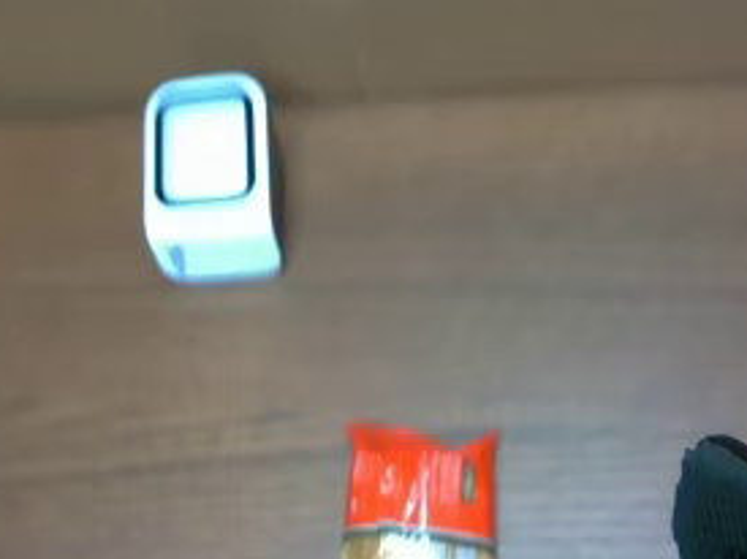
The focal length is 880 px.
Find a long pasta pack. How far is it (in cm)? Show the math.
Position in the image: (419, 508)
Edges: (346, 534), (495, 534)
Size in pixels = 495 - 346 = 149 px
Real size ≈ 8.0 cm
Distance from the camera = focal length × real size / size in pixels = 880 × 8.0 / 149 = 47.2 cm
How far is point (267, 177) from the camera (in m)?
0.596
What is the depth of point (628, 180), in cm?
60.1
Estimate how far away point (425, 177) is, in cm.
64.5
